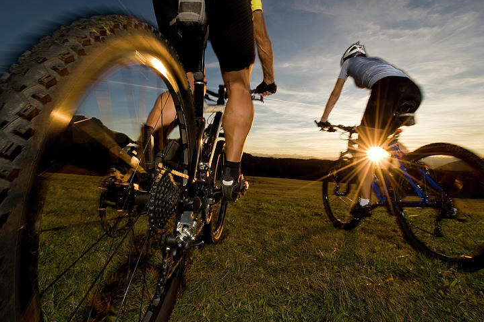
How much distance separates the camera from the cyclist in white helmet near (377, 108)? 2.46m.
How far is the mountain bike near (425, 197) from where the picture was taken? 2.05m.
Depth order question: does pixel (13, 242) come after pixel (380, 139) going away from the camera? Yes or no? No.
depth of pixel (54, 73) 0.73m.
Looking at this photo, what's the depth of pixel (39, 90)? 0.70m.
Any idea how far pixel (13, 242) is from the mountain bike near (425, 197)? 2.29m.
